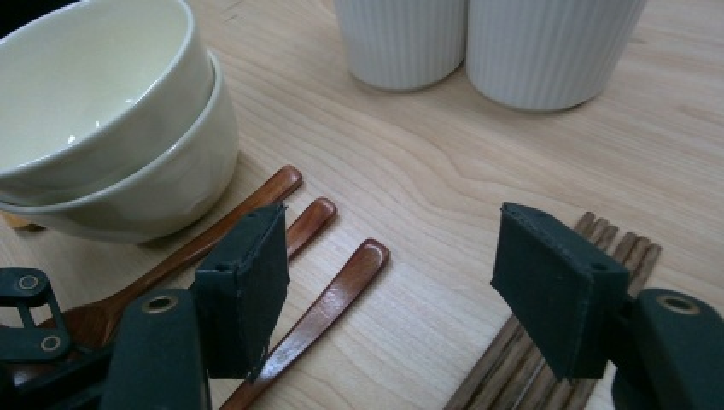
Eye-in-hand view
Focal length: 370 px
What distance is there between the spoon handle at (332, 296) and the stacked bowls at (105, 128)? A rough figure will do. ~110 mm
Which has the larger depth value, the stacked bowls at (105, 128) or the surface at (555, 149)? The surface at (555, 149) is further away.
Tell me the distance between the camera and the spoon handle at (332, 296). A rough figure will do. That's 168 mm.
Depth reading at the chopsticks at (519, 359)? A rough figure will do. The chopsticks at (519, 359) sit about 141 mm away.
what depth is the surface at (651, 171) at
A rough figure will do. About 184 mm.
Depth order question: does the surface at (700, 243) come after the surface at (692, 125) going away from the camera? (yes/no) No.
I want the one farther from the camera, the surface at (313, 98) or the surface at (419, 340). The surface at (313, 98) lies farther out.
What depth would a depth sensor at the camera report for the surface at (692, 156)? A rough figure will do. Roughly 186 mm.
